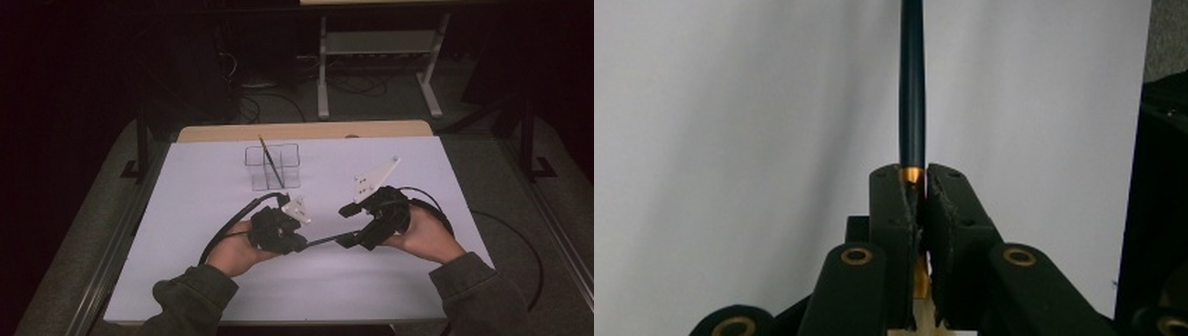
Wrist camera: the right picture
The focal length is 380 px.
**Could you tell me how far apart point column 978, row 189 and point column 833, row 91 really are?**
94 mm

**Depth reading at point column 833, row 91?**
208 mm

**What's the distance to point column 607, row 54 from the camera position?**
210 mm

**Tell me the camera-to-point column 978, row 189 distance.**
197 mm

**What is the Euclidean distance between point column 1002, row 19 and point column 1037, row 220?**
116 mm

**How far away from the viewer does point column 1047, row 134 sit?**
205 mm

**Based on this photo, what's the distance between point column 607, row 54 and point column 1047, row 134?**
250 mm

